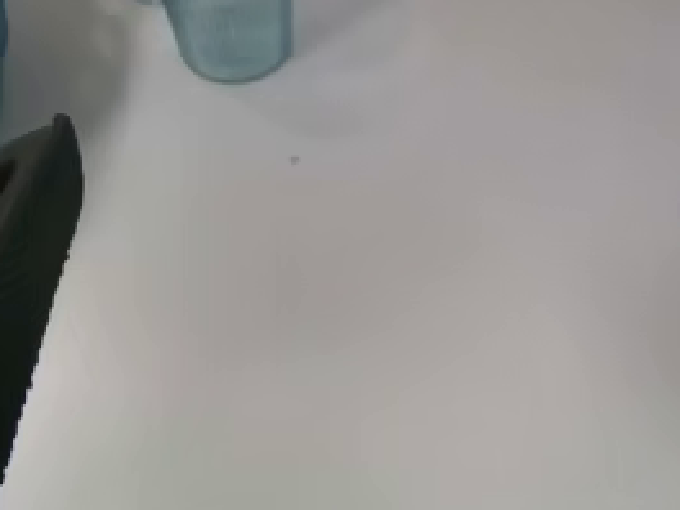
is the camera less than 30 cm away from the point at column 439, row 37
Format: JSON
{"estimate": false}
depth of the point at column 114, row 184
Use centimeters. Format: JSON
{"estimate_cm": 46.9}
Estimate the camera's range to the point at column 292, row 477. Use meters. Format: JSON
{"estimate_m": 0.390}
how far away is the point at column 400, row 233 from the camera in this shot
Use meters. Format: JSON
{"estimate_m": 0.451}
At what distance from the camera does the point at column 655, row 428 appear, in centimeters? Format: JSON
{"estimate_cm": 40.0}
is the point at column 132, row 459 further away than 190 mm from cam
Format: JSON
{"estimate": true}
